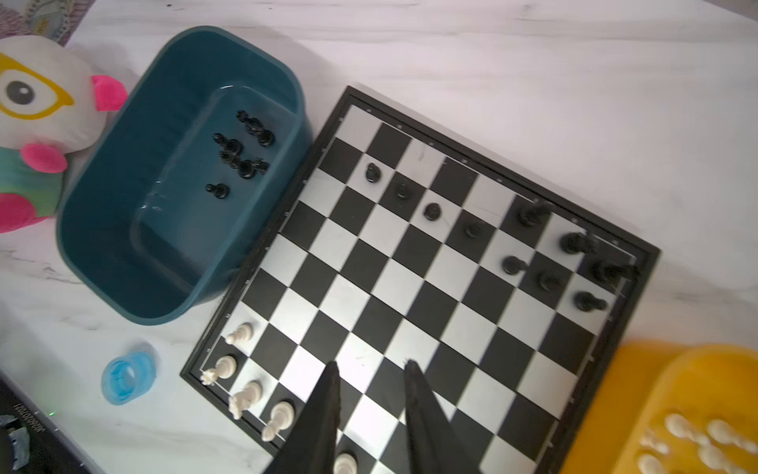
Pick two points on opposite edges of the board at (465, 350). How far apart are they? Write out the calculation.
Physical size: about 31.5 cm
Edges: (257, 241), (584, 413)
Apparent size = sqrt((584 - 257)^2 + (413 - 241)^2) = 369 px
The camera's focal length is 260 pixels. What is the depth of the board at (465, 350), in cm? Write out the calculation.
Depth = focal length * physical size / apparent size = 260 * 31.5 / 369 = 22.2 cm
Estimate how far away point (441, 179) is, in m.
0.25
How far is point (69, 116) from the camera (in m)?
0.28
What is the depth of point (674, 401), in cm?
22.1
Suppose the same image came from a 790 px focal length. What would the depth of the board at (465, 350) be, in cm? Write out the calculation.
Depth = focal length * physical size / apparent size = 790 * 31.5 / 369 = 67.4 cm
